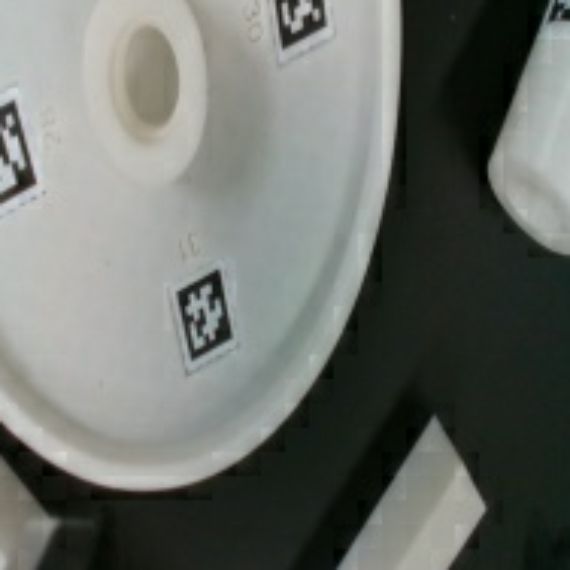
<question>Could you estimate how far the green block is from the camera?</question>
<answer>I can't answer that: there isn't a green block in the photo.</answer>
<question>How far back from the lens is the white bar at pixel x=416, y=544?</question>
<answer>230 millimetres</answer>
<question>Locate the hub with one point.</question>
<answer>x=147, y=74</answer>
